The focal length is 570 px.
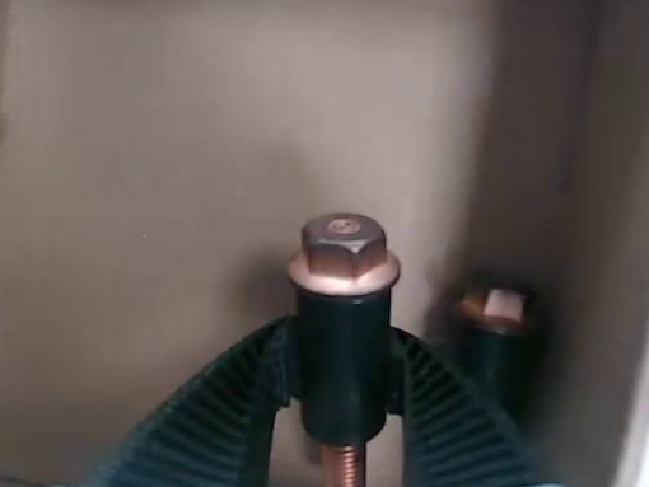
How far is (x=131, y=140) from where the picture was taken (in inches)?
5.92

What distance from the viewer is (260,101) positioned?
0.472 feet

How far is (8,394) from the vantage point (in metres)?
0.162

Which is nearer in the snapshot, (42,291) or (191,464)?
(191,464)

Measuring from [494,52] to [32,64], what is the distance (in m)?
0.116

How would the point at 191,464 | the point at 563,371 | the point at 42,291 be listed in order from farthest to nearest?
1. the point at 42,291
2. the point at 563,371
3. the point at 191,464

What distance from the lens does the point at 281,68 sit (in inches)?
5.61

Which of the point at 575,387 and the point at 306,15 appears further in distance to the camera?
the point at 306,15

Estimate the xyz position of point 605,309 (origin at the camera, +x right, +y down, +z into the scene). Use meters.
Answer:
(0.051, 0.012, 0.102)

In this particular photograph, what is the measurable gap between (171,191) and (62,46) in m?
0.045

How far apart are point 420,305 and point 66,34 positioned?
0.112 m

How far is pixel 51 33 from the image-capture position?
0.496ft

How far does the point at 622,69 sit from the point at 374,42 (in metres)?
0.056

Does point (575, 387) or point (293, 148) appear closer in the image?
point (575, 387)

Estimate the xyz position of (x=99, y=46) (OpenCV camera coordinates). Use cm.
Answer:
(-5.6, -4.9, 14.9)

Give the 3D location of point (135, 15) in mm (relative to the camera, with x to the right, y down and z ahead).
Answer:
(-46, -56, 147)

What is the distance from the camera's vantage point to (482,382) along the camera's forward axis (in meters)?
0.124

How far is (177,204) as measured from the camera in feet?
0.492

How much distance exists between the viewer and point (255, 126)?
145 mm

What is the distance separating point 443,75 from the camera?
13.6 cm

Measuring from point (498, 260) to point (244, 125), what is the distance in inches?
2.79

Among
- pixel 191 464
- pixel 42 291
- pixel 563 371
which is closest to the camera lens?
pixel 191 464

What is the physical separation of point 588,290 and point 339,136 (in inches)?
2.67
